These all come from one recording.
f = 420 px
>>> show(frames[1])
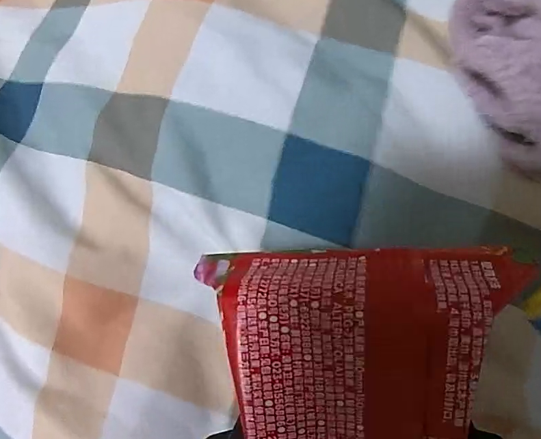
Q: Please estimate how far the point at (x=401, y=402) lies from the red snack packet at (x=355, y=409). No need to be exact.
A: 0.01 meters.
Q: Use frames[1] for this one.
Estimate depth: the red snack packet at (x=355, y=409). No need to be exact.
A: 0.08 meters.
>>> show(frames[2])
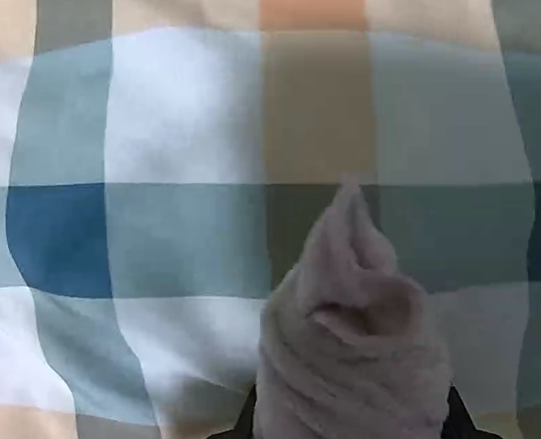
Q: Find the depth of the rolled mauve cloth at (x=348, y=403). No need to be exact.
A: 0.07 meters.
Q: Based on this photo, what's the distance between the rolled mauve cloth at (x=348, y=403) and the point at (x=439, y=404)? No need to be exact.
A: 0.02 meters.
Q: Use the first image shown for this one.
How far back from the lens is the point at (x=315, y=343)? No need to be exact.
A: 0.08 meters.
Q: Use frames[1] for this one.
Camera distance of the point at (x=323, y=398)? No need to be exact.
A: 0.08 meters.
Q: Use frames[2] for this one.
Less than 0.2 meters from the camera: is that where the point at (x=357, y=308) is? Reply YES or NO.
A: YES.
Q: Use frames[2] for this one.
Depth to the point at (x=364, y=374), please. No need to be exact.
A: 0.08 meters.
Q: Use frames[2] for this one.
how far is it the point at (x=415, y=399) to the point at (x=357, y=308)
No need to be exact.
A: 0.02 meters.
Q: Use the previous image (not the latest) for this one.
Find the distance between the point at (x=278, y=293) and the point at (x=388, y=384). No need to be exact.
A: 0.03 meters.
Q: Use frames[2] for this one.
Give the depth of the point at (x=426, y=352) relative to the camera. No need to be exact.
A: 0.08 meters.
